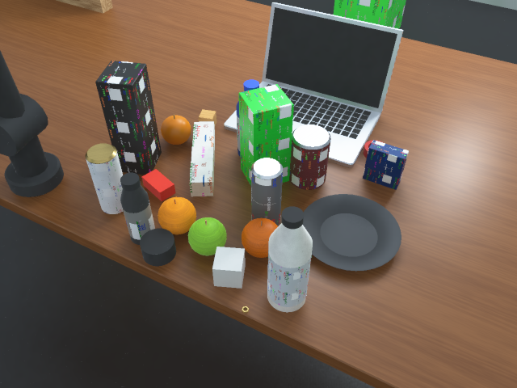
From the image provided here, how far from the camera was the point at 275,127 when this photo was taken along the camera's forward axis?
890 millimetres

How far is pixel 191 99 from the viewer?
120.4 cm

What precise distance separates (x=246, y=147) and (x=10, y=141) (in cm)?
41.5

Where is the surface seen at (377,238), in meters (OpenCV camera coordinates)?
(0.213, 0.079, 0.890)

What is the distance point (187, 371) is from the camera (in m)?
1.67

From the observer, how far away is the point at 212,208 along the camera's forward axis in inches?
37.27

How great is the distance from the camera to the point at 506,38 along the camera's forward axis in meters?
3.33

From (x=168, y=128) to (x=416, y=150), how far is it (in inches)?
20.86

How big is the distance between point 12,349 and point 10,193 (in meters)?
0.99

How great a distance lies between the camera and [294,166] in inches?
37.57

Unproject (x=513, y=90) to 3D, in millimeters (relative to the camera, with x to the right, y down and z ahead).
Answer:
(632, -255, 1236)

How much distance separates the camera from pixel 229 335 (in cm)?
176.5

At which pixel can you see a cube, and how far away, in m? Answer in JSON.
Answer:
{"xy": [229, 267], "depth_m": 0.791}

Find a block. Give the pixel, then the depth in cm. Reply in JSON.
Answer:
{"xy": [158, 184], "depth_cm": 95.7}

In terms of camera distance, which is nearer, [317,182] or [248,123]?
[248,123]

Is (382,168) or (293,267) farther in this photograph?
(382,168)

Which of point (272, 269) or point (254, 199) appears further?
point (254, 199)

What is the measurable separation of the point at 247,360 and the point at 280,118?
1080 mm

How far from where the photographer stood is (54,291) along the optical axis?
74.60 inches
